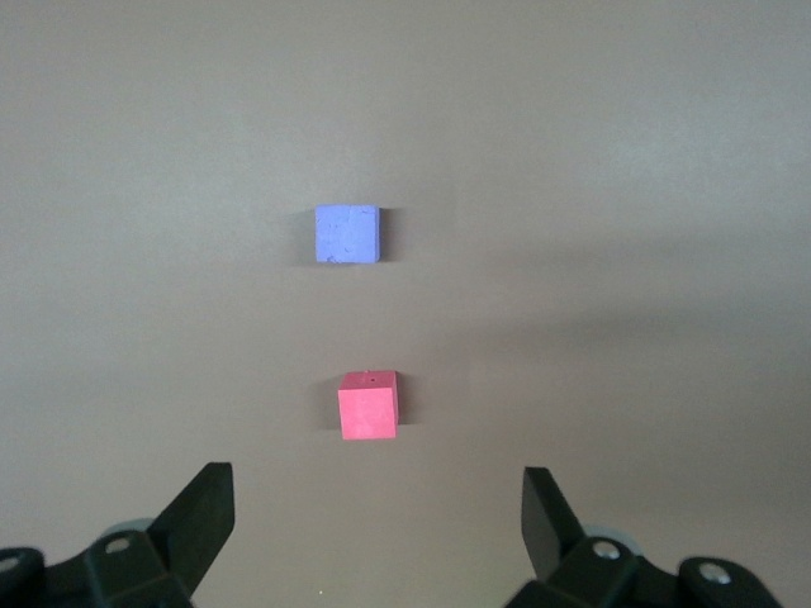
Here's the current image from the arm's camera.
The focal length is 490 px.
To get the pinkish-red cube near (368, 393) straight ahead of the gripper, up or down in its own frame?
down
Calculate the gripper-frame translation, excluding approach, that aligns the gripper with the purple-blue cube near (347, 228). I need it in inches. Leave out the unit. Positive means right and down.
(-2.1, -4.5)
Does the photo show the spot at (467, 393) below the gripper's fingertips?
no
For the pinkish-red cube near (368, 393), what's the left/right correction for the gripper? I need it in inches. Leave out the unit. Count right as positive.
-1.4
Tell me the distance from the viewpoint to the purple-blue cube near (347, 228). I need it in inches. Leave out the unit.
19.8
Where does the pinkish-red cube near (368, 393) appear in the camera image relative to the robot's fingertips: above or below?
above
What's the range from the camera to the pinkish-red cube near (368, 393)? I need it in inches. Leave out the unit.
21.1
